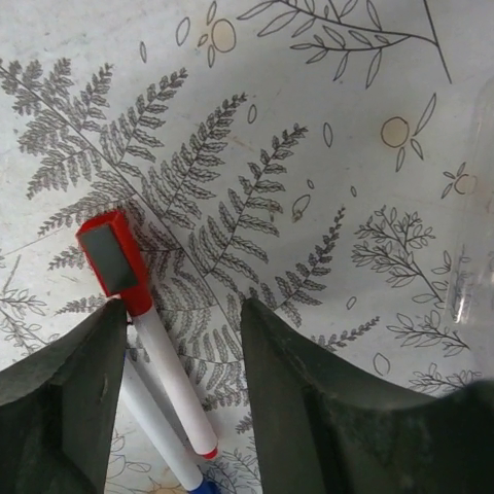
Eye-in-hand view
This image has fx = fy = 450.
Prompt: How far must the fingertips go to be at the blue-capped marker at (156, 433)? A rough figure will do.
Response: about 56 mm

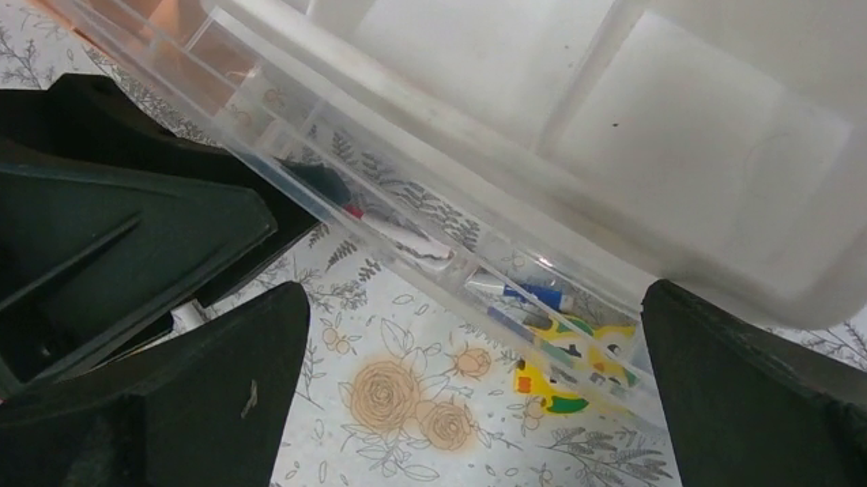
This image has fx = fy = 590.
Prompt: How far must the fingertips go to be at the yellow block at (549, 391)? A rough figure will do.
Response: about 204 mm

